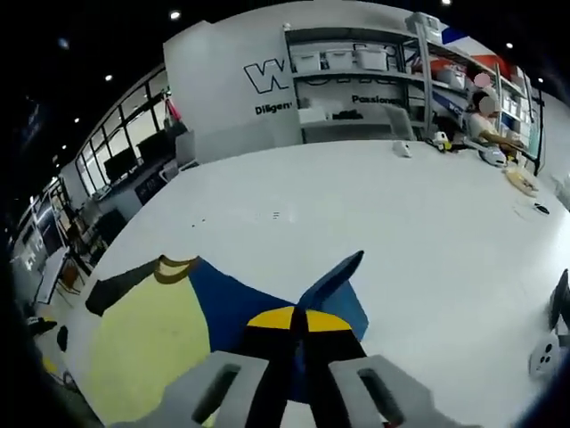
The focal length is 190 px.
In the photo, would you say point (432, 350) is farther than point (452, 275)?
No

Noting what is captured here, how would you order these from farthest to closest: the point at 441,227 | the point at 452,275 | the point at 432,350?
the point at 441,227 > the point at 452,275 > the point at 432,350

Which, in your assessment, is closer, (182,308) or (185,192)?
(182,308)

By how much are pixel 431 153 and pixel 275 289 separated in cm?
64.2

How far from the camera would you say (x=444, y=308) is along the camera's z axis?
0.159 meters

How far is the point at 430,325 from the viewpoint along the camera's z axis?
150 mm

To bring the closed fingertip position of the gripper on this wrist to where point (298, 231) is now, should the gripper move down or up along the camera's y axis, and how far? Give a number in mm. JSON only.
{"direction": "up", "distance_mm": 43}

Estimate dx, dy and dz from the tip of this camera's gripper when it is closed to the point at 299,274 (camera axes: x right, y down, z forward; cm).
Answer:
(-0.6, 0.9, 10.4)

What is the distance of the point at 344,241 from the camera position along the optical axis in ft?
0.864

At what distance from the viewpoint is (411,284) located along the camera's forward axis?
195mm

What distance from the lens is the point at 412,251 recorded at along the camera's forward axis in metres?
0.232

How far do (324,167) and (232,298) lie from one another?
0.356 metres

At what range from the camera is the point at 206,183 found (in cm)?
46.0

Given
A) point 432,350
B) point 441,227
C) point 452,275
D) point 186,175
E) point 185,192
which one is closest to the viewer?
point 432,350

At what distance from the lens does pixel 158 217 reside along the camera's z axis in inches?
14.73

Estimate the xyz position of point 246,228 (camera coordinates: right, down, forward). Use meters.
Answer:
(-0.082, 0.009, 0.306)

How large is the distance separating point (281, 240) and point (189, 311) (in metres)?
0.169

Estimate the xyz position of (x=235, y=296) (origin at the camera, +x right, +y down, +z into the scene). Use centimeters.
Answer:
(-7.4, 9.1, 21.2)

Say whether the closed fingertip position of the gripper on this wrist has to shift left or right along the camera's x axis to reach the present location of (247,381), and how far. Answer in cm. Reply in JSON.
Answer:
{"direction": "left", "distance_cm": 2.7}

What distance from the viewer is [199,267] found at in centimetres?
24.9

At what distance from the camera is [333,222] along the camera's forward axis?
0.966 ft

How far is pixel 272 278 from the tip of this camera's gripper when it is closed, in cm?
11.3

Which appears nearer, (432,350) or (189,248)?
(432,350)

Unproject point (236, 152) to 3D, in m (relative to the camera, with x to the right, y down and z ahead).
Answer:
(-0.212, -0.252, 0.619)

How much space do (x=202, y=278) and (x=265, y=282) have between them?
94 mm

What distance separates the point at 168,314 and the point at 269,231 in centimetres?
20.1

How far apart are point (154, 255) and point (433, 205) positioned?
549 mm
